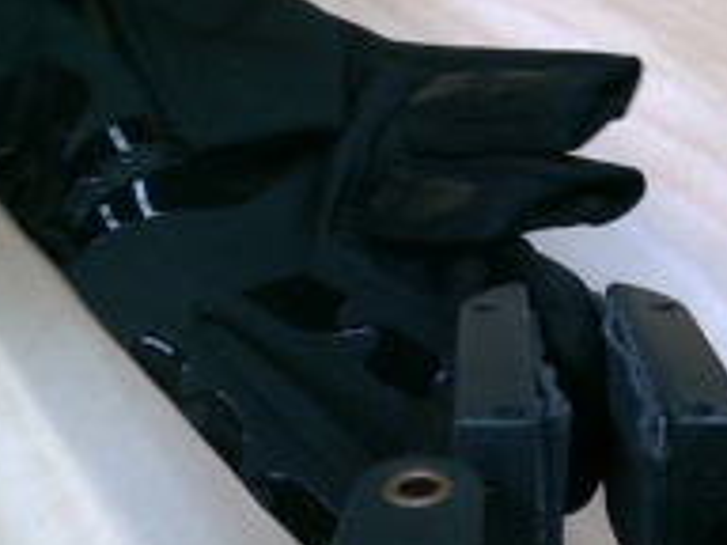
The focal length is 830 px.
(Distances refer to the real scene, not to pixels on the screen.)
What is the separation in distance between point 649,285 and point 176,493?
0.411 feet

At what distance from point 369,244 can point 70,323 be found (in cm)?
12.6

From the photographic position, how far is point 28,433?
0.218 meters

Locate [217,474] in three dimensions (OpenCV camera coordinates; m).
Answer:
(-0.033, 0.048, 0.202)

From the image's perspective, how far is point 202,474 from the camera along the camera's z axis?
20.2 cm

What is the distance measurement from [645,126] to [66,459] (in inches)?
6.83

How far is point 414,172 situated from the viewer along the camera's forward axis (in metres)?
0.141

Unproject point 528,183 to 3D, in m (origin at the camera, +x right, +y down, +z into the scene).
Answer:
(0.026, -0.014, 0.129)

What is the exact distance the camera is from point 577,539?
176 mm

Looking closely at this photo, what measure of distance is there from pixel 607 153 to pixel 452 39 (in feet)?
0.208

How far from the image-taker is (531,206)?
12.6 cm

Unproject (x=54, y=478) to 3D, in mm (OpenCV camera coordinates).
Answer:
(-73, 50, 210)

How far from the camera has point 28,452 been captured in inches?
8.47

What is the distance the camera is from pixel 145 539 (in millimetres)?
198

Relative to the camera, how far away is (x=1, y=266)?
24.5 centimetres

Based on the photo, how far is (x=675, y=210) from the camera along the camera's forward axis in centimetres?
20.9
